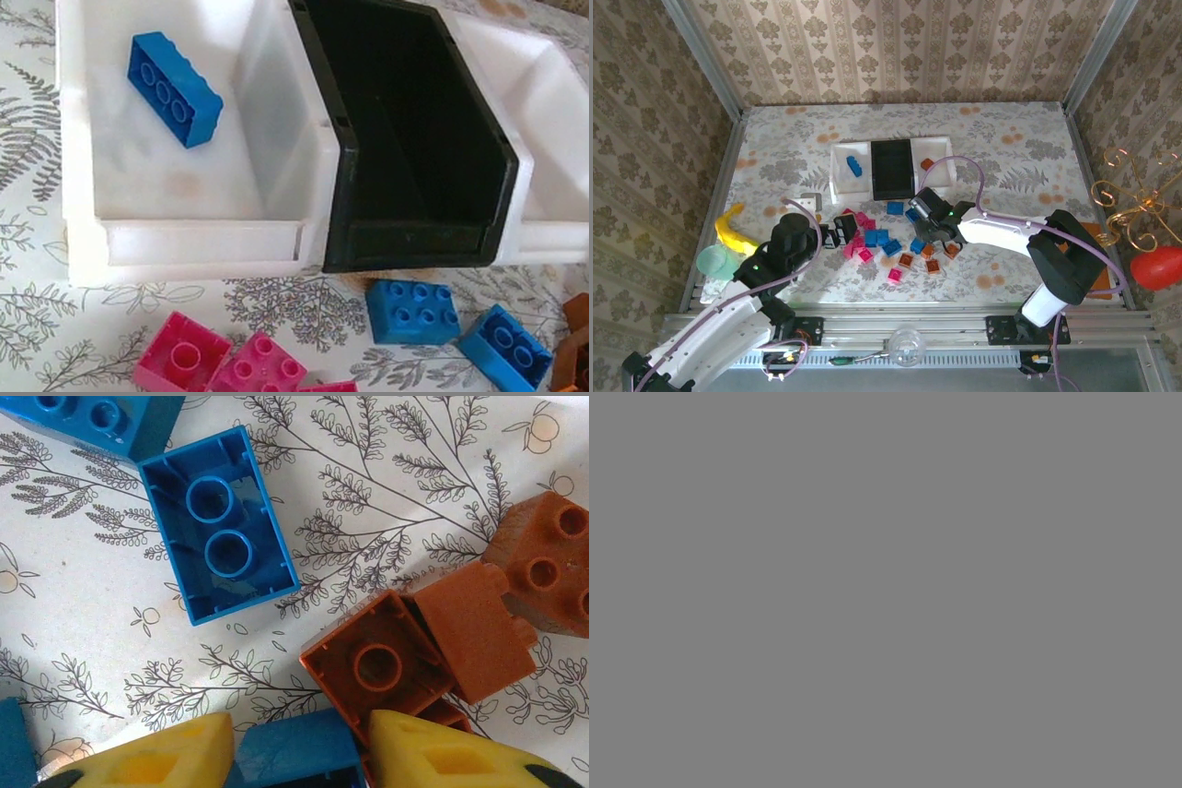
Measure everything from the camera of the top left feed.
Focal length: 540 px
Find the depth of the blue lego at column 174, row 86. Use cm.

About 30.3 cm from the camera.

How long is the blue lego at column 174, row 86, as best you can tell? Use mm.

Probably 70 mm.

